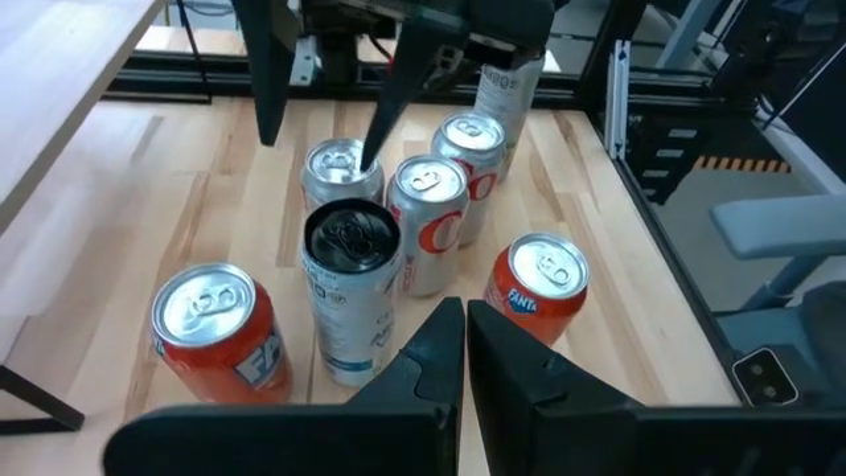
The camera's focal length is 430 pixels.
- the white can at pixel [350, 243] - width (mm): 48
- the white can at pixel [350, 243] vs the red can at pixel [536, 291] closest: white can
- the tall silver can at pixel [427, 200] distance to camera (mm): 309
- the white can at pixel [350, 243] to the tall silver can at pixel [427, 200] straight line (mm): 92
